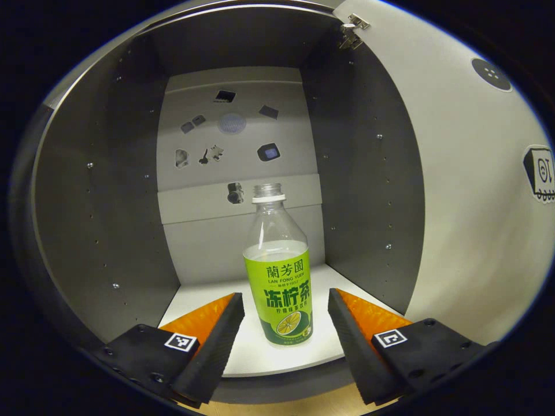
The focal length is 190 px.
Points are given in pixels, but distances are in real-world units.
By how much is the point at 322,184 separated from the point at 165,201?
34.5 cm

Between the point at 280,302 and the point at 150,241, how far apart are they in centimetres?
26.6

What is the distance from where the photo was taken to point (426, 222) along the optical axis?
5.51 inches

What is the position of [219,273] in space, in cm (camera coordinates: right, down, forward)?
(-13.3, 16.7, 38.2)

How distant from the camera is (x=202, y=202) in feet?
1.194

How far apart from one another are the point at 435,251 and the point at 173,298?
17.08 inches

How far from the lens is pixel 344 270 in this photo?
1.115 feet

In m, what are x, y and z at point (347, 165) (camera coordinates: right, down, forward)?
(0.118, -0.082, 0.288)

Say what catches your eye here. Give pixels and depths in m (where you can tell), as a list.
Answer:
- cabinet [104,190]
- bottle [278,277]: 0.144 m

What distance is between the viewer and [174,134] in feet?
1.118

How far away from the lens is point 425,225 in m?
0.142

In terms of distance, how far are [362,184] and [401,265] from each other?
0.483 feet

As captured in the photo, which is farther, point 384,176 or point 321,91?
point 321,91

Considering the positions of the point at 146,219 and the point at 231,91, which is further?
the point at 231,91

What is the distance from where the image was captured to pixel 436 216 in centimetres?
12.5

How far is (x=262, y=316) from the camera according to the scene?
0.521 ft

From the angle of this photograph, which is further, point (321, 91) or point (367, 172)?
point (321, 91)

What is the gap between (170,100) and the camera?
1.057ft
